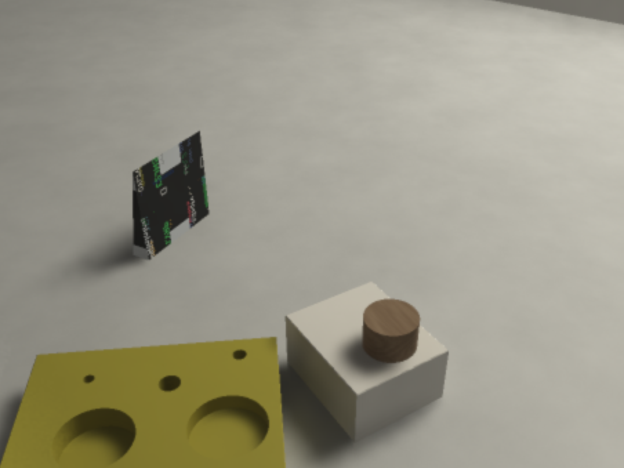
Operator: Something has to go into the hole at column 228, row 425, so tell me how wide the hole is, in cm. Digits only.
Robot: 4.0
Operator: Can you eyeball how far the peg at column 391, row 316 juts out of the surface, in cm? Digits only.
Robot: 1.9
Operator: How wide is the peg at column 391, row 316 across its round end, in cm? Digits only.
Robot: 2.9
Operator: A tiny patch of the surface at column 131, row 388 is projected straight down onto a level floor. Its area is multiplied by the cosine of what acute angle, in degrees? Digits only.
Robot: 0
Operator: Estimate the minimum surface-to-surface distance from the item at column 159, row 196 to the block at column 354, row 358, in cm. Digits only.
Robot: 14.2
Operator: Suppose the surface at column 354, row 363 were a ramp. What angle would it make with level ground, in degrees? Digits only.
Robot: 0
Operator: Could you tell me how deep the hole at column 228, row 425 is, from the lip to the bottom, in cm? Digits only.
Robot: 0.9
